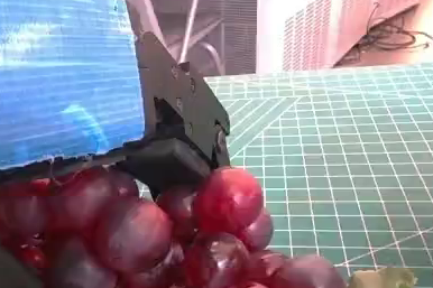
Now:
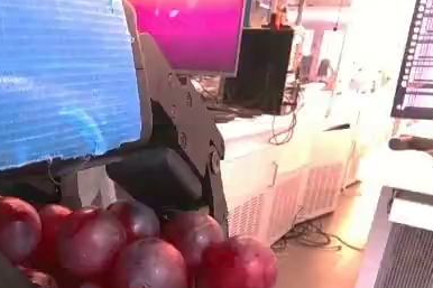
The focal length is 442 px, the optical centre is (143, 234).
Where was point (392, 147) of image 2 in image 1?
out of view
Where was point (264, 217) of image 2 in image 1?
[333, 22]
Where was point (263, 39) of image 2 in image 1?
out of view
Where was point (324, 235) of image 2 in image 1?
[408, 34]
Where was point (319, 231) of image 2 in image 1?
[400, 30]
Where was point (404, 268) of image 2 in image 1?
out of view
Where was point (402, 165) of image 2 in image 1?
out of view
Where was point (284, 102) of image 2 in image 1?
out of view
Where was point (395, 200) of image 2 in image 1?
out of view
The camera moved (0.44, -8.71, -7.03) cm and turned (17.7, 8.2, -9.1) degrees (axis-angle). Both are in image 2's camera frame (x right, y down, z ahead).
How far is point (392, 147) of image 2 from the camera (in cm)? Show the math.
Same point in image 1: out of view, so can't triangulate
Depth by eye ≈ 134.5 cm
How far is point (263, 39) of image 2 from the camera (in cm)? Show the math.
Same point in image 1: out of view, so can't triangulate
Depth by eye ≈ 194.2 cm
